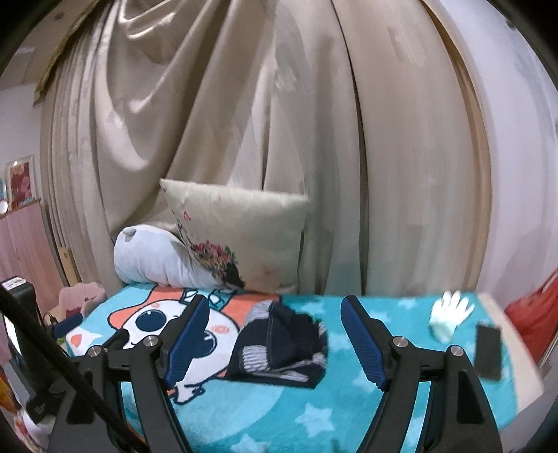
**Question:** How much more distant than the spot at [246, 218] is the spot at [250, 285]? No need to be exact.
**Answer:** About 106mm further away.

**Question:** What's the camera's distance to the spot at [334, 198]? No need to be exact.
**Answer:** Somewhere near 441mm.

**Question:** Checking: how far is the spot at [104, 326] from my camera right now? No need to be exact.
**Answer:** Looks like 417mm.

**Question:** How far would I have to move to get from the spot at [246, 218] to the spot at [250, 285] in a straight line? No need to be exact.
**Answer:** About 191mm.

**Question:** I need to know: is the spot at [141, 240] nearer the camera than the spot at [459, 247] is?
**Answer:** No

